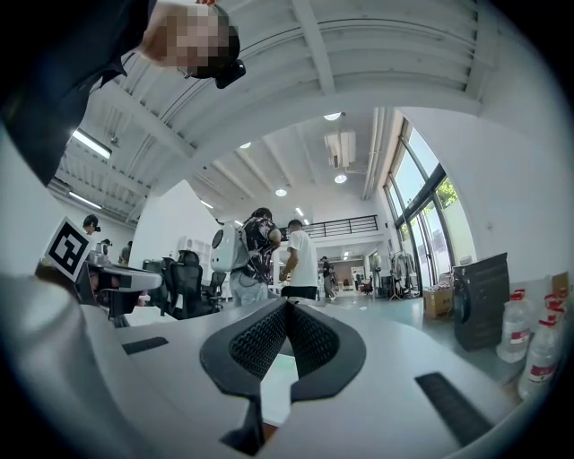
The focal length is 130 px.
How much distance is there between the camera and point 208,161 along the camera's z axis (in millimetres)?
1503

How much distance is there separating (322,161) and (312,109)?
15.439 feet

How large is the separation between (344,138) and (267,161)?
3.32 metres

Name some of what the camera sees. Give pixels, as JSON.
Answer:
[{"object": "white beamed ceiling", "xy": [309, 55]}]

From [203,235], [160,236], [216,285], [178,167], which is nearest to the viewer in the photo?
[178,167]

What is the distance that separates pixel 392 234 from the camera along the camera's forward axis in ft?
14.04

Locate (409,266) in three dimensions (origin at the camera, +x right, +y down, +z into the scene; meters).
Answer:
(3.523, 1.014, 3.103)

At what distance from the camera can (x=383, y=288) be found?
408.2 centimetres

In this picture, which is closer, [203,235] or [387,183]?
[203,235]

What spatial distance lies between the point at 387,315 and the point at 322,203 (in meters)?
5.39

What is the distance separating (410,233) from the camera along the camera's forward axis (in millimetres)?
3329

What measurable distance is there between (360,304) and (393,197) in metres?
4.04

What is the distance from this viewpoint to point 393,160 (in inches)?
141.91

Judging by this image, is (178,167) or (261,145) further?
(261,145)

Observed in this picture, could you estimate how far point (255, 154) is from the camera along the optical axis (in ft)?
17.04

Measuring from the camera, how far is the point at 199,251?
3573 mm

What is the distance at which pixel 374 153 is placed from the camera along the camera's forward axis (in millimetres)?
3751

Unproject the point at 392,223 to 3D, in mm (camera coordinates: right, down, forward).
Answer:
(3934, -307, 4384)
